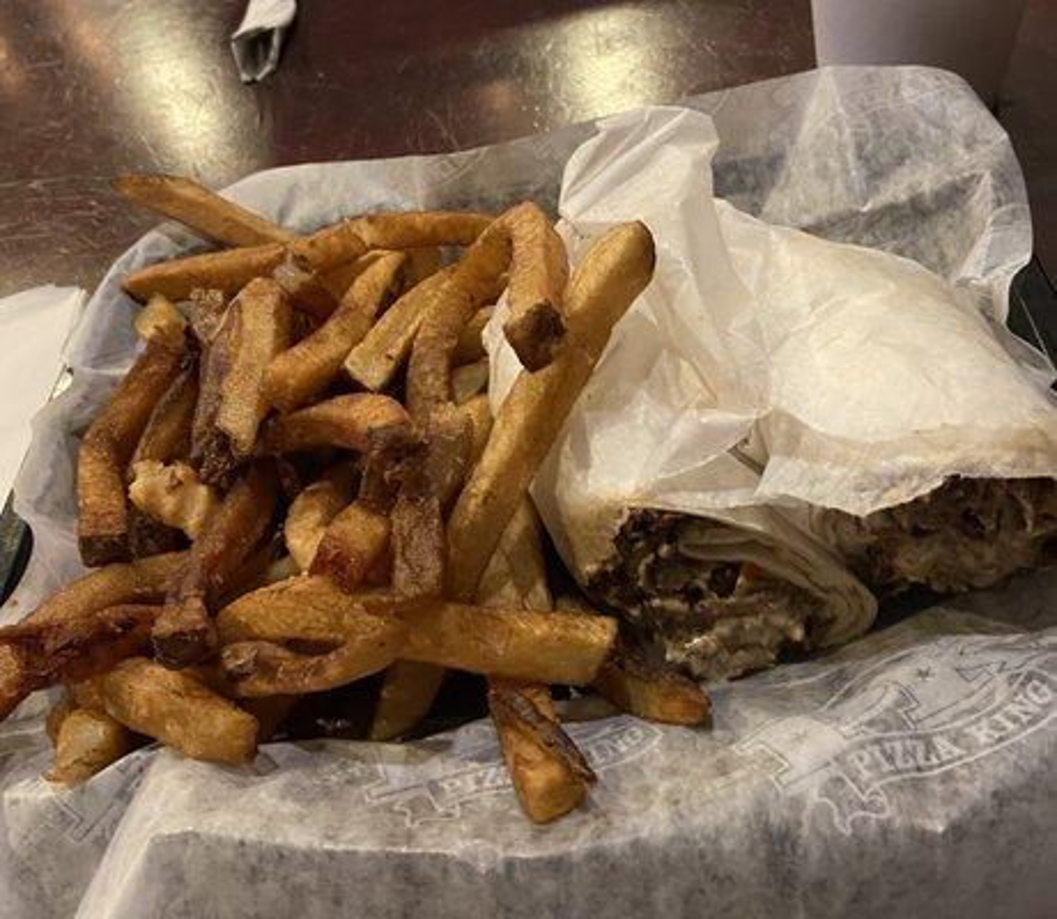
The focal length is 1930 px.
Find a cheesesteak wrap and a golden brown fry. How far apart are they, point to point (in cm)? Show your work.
Cheesesteak wrap: at (681, 435), depth ≈ 42.4 cm
Golden brown fry: at (545, 403), depth ≈ 41.6 cm
Offset in the image plane ≈ 3.1 cm
Depth offset = 42.4 - 41.6 = 0.8 cm
Straight-line distance = sqrt(offset in the image plane^2 + depth offset^2) = sqrt(3.1^2 + 0.8^2) = 3.2 cm
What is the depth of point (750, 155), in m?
0.539
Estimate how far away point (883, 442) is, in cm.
40.7
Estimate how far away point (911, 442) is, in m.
0.404
